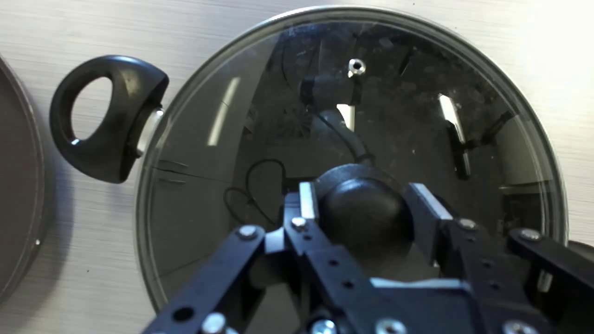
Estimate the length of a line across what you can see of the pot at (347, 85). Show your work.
Physical size ≈ 26.9 cm
Opposite edges: (102, 179), (532, 110)
Size in the image = √((532 − 102)² + (179 − 110)²) = 436 px
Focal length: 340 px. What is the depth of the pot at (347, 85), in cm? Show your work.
Distance = focal length × physical size ÷ size in the image = 340 × 26.9 ÷ 436 = 21.0 cm
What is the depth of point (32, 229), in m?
0.266
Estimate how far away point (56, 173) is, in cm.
32.2
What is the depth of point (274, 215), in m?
0.207
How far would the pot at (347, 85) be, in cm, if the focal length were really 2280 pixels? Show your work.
Distance = focal length × physical size ÷ size in the image = 2280 × 26.9 ÷ 436 = 140.7 cm
